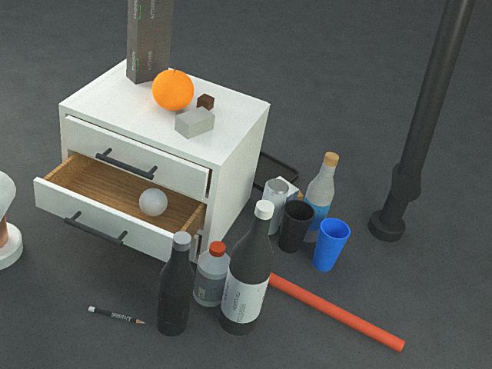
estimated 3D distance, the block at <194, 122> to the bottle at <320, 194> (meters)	0.333
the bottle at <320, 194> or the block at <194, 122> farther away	bottle
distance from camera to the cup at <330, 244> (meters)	1.139
